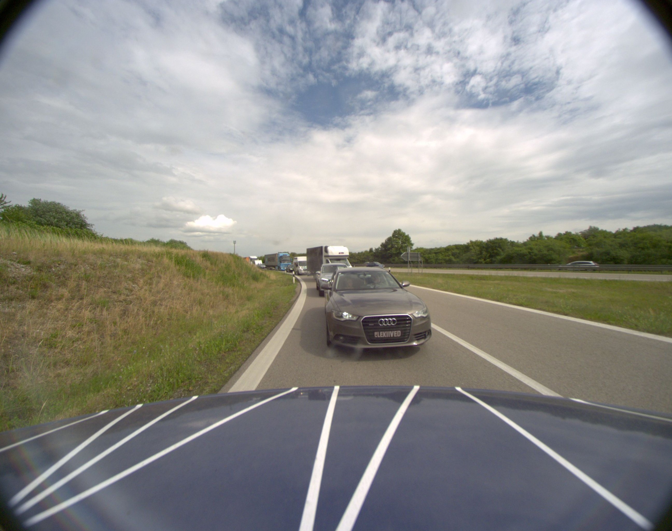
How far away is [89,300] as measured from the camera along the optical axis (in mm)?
6359

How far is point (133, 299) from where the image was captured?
765 centimetres

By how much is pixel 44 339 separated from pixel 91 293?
2.60 metres

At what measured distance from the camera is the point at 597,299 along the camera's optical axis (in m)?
11.7

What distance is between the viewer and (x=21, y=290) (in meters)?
5.37

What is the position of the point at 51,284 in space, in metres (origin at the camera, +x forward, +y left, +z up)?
(5.98, 7.23, -0.41)

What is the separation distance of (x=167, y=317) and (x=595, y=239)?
64.7 m

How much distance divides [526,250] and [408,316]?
56380 millimetres

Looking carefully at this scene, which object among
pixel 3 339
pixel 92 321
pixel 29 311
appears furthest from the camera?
pixel 92 321

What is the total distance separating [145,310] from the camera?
7.33m

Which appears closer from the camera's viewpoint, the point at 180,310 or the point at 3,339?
the point at 3,339

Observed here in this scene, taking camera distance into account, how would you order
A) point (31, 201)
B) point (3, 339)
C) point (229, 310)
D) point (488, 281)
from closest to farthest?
point (3, 339) → point (229, 310) → point (488, 281) → point (31, 201)

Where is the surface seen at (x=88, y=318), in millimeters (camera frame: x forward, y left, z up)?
(5814, 6126, -1240)

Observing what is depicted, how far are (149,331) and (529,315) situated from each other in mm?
10937

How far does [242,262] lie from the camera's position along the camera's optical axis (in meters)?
28.3

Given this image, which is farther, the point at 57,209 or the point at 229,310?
the point at 57,209

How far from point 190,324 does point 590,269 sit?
3826 centimetres

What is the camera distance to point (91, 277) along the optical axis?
24.0 feet

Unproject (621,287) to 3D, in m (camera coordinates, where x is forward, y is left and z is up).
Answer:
(15.40, -18.52, -1.26)

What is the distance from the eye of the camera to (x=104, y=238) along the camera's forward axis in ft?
109

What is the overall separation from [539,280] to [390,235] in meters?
57.5

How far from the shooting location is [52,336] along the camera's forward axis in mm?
4910

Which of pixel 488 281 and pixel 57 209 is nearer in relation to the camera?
pixel 488 281
